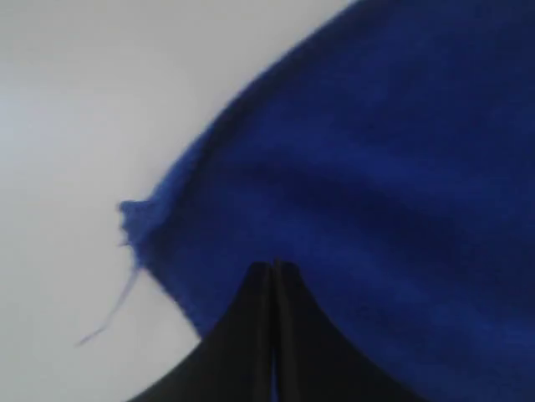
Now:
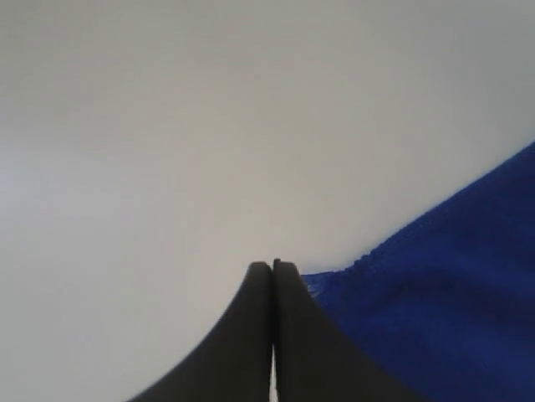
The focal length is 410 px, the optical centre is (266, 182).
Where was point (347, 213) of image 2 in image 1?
[188, 76]
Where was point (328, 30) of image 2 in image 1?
out of view
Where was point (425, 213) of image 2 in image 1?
[279, 67]
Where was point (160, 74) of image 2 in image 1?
out of view
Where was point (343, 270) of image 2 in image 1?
[185, 150]
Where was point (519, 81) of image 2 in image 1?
out of view
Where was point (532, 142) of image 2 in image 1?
out of view
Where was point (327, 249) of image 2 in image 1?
[167, 125]
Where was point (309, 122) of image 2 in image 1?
out of view
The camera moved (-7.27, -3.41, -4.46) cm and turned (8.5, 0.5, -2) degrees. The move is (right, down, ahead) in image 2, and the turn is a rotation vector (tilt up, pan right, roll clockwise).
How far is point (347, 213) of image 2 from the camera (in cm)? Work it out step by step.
Match in image 1: (188, 76)
Lens distortion: small
With the camera's turn undone = (188, 76) rotated by (-8.5, -0.5, 2) degrees = (189, 136)
Disparity in x = 189 - 347 = -158 px
Pixels from centre = 189 - 266 = -77 px
Depth = (focal length * move right - pixels from centre * move ahead) / disparity = (410 * (-7.27) - (-77) * (-4.46)) / (-158) = (-2980.7 - 343.42) / (-158) = -3324.12 / (-158) = 21.0 cm
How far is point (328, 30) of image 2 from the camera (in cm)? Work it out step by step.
Match in image 1: out of view, so can't triangulate
Depth by eye ~ 22.5 cm
